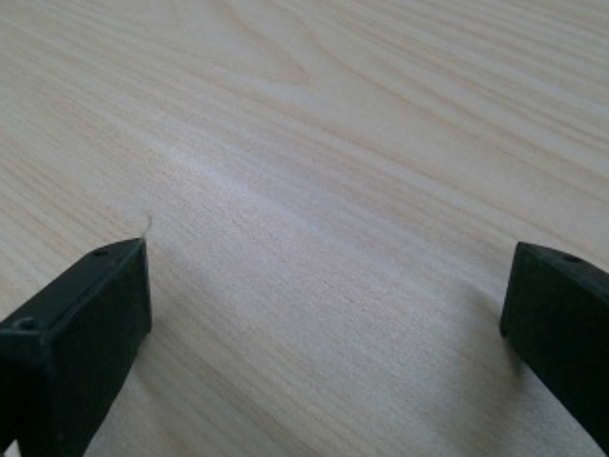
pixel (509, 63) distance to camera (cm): 14.9
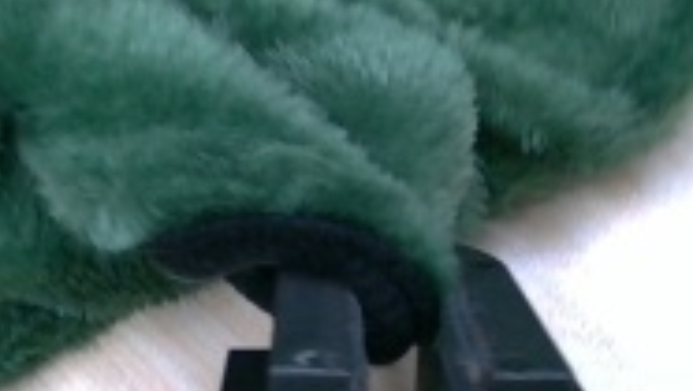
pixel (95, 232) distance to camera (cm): 8.9
